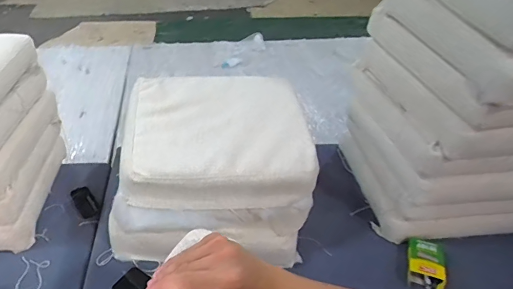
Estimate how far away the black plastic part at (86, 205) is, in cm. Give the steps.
Edge pixels: (77, 188), (93, 217)
Physical size ≈ 9.5 cm
Apparent size = sqrt((93 - 77)^2 + (217 - 188)^2) = 33 px
Focal length ≈ 410 px
Distance from the camera = focal length * physical size / apparent size = 410 * 9.5 / 33 = 118.0 cm
